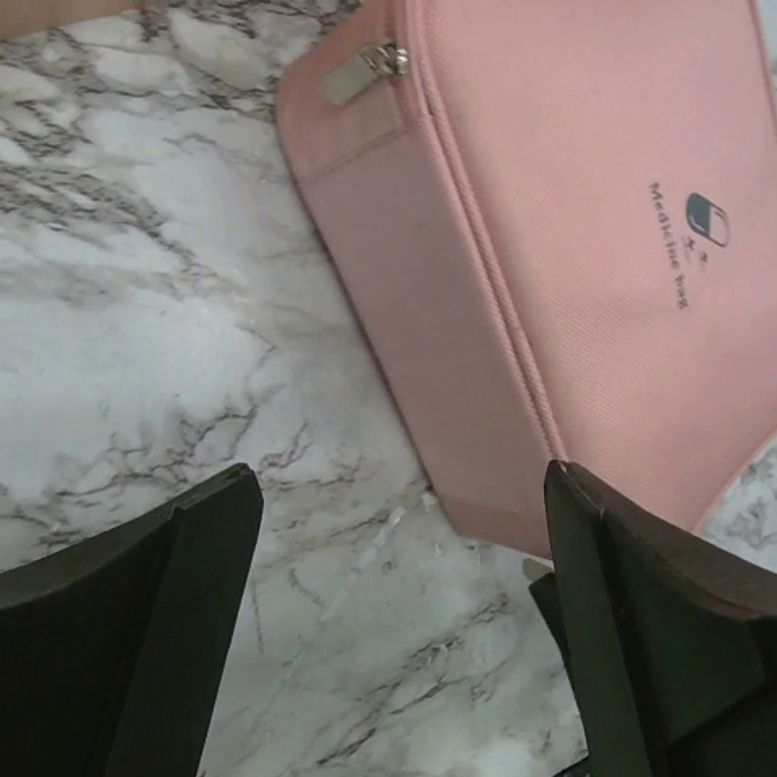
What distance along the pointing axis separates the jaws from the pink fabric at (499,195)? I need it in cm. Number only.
10.3
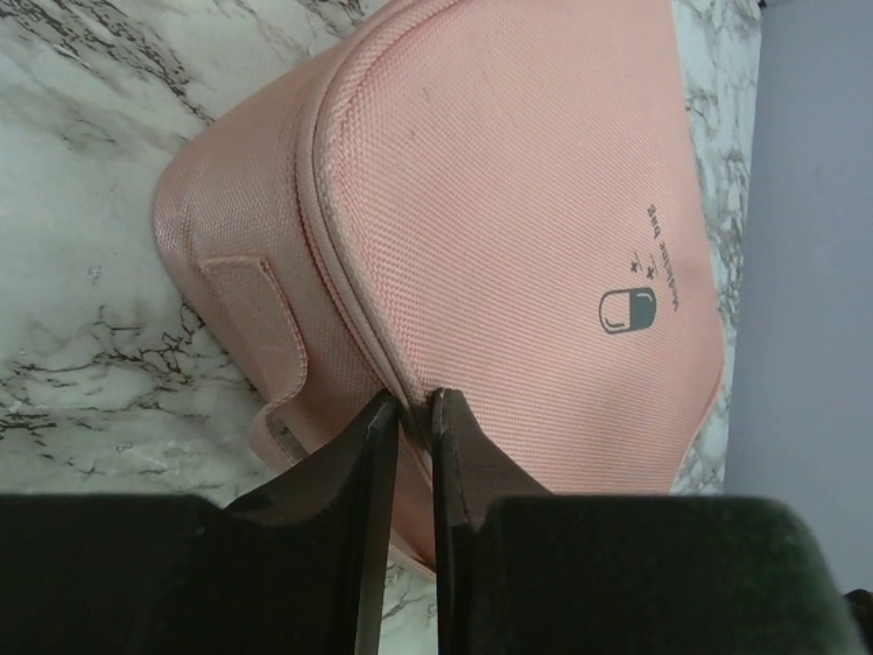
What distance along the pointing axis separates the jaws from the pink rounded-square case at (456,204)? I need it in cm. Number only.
3.4
